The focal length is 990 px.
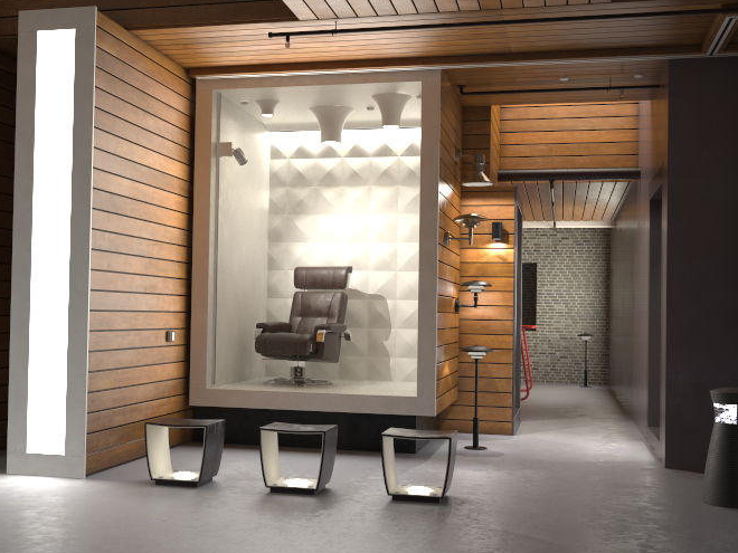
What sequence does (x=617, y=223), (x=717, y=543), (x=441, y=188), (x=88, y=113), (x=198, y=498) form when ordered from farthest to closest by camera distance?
(x=617, y=223) > (x=441, y=188) > (x=88, y=113) > (x=198, y=498) > (x=717, y=543)

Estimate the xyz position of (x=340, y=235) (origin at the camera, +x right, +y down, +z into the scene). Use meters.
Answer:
(-0.28, -0.40, 9.56)

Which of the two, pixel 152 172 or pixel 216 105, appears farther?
pixel 216 105

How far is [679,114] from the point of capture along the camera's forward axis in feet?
24.7

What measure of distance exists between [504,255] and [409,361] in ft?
4.37

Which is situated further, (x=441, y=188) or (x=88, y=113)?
(x=441, y=188)

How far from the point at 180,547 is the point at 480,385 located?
5.14m

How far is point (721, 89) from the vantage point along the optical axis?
7.49 meters

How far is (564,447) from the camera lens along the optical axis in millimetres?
8480

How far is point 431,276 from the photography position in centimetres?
768

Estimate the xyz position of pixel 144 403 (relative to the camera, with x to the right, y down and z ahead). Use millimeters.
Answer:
(-1658, 943, 7230)

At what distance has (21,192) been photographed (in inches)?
254

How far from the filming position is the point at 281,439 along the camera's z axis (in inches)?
317

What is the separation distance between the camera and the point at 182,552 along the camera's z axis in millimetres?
4441

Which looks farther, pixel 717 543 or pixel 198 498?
pixel 198 498

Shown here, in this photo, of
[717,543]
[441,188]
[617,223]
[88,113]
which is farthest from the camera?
[617,223]

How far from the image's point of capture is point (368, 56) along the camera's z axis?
7.58m

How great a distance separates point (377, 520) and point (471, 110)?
16.8ft

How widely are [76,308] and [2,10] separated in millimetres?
2395

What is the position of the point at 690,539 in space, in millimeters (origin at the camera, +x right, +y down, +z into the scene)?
(1607, 1318, 5063)

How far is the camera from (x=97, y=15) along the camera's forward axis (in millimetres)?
6441

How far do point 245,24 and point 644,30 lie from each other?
8.93 feet

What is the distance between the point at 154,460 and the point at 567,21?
3.95 meters
